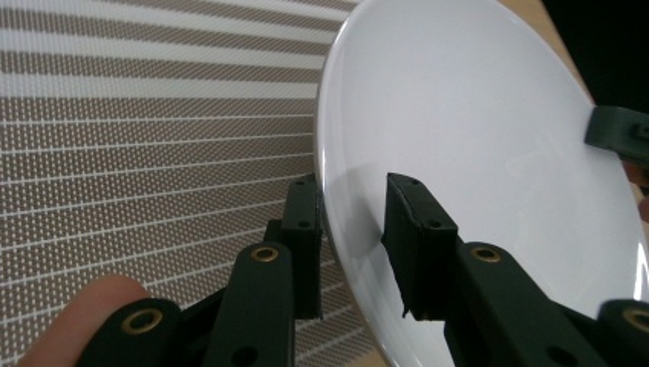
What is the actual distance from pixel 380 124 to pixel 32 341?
0.151 m

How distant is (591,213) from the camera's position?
18.9 cm

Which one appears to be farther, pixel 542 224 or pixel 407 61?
pixel 542 224

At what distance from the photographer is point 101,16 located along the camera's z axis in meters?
0.165

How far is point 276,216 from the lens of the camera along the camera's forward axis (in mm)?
176

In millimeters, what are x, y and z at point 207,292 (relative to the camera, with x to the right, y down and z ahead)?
(-52, 49, 148)

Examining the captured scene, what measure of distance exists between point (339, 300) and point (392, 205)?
0.101 meters

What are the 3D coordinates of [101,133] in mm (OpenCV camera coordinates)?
(-100, -22, 148)

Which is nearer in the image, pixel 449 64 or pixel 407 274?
pixel 407 274

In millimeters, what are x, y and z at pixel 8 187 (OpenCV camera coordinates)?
(-121, 1, 127)

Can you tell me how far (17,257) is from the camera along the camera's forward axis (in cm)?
12.2

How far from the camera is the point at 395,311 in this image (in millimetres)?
95

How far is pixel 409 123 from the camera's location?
0.157 metres

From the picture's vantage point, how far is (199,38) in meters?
0.188

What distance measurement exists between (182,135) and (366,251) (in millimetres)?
116

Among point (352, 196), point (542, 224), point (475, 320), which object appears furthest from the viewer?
point (542, 224)

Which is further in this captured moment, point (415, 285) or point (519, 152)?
point (519, 152)

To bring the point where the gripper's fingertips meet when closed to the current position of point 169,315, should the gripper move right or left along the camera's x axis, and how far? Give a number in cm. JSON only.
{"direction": "left", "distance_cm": 3.6}

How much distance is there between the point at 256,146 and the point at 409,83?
0.086 m

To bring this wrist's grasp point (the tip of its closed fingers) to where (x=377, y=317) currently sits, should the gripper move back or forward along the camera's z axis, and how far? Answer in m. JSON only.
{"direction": "back", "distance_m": 0.026}

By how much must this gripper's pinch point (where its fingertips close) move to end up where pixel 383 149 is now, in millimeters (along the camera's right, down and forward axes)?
(15, -22, 25)

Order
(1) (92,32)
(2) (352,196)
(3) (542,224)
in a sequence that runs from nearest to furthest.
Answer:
(2) (352,196)
(1) (92,32)
(3) (542,224)

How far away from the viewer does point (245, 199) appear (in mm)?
171

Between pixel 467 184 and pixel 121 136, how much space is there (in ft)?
0.555

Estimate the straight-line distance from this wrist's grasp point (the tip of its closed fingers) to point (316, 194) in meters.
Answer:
0.025

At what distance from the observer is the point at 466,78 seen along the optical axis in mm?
177

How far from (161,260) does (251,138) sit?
0.077 meters
